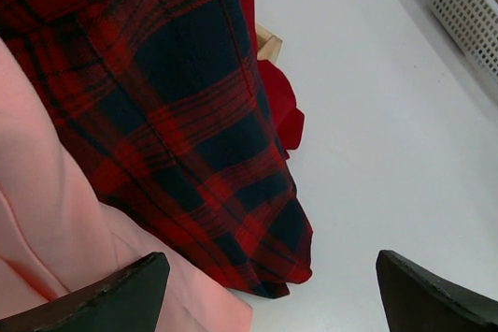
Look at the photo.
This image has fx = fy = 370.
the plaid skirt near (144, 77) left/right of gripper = left
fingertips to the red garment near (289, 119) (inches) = 12.4
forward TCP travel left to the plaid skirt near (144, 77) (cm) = 6.4
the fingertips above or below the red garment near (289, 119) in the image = below
